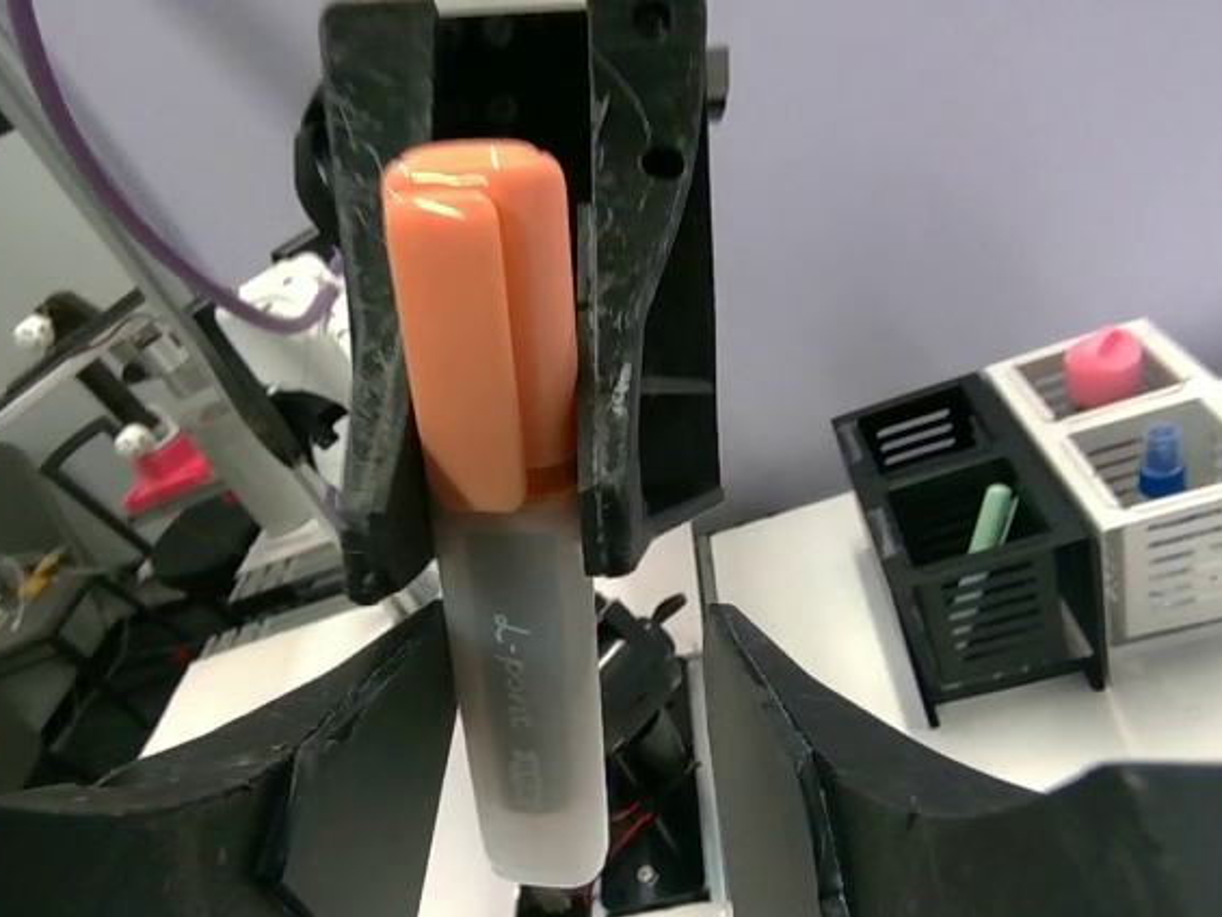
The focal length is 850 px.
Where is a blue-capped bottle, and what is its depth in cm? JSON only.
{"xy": [1162, 457], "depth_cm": 44.9}
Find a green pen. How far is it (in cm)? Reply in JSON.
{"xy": [989, 522], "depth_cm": 51.3}
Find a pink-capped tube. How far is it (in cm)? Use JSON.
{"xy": [1106, 368], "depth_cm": 51.6}
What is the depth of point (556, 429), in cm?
11.3
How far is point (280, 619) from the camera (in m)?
0.972
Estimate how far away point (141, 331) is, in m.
0.877
